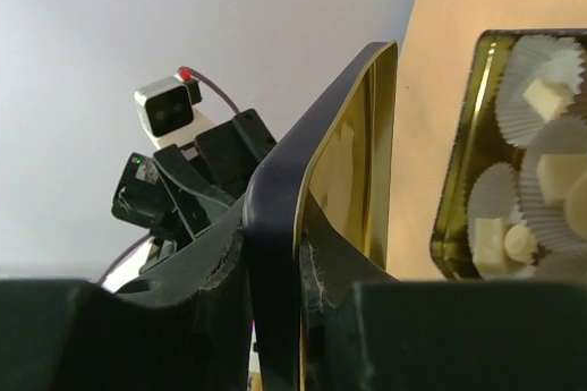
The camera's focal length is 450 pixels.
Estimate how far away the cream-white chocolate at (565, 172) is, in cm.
24.6
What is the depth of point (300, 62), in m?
0.711
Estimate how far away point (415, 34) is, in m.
0.602
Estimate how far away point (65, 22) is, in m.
0.674
